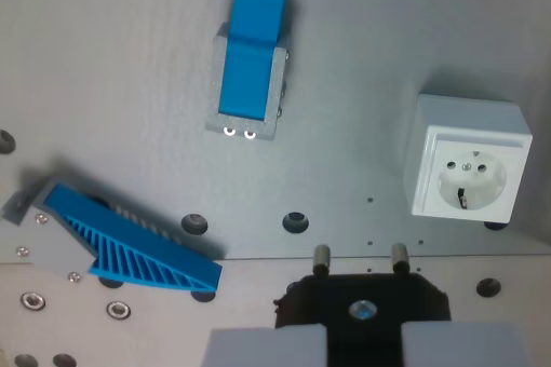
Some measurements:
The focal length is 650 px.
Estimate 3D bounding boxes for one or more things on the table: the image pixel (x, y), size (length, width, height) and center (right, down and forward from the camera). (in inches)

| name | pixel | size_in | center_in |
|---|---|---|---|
| white power socket | [466, 159] | [2.5, 2.4, 2.0] | [4.5, -0.7, 15.4] |
| blue ribbed plastic part | [125, 250] | [4.7, 1.4, 1.3] | [-3.8, 1.6, 17.9] |

